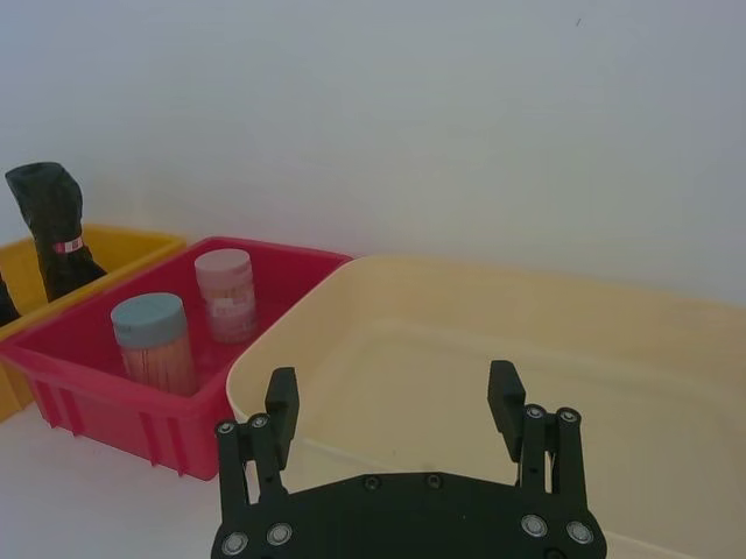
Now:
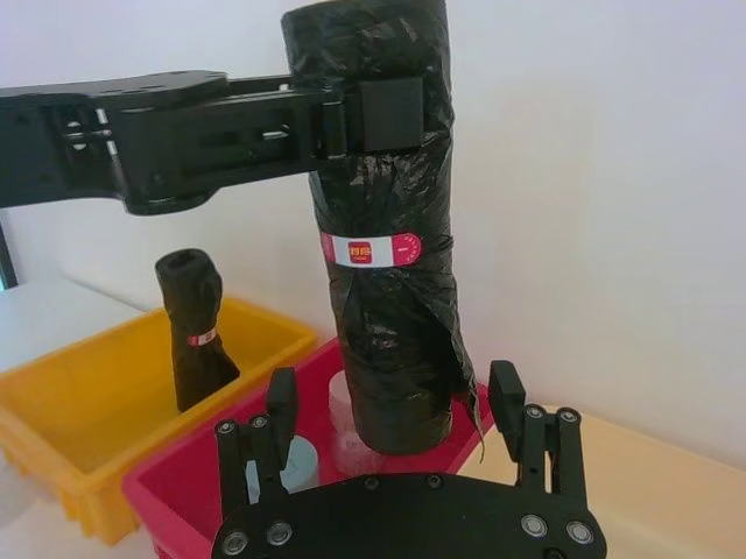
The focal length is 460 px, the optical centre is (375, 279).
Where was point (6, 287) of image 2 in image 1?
out of view
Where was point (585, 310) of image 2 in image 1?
[398, 172]
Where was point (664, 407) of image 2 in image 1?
[466, 241]
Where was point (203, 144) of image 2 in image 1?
moved
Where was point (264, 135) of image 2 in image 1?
moved
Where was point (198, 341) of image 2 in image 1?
[65, 249]
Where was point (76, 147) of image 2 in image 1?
out of view
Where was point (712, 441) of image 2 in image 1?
[501, 260]
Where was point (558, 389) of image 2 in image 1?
[391, 246]
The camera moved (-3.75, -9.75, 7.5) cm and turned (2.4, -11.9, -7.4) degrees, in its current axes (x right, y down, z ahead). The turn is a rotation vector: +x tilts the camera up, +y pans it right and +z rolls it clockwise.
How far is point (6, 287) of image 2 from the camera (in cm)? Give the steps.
Match in image 1: out of view, so can't triangulate
Depth ≈ 79.1 cm
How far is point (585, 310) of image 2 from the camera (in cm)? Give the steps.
Match in image 1: (398, 172)
Lens distortion: small
Without the rotation = (398, 172) rotated by (-2.4, 11.9, 7.4) degrees = (508, 199)
Disparity in y = 199 − 310 = -111 px
Pixels from centre = 199 − 279 = -80 px
Depth = (focal length × move down − pixels from centre × move ahead) ÷ disparity = (460 × (-9.75) − (-80) × 7.5) ÷ (-111) = (-4485 − (-600)) ÷ (-111) = -3885 ÷ (-111) = 35.0 cm
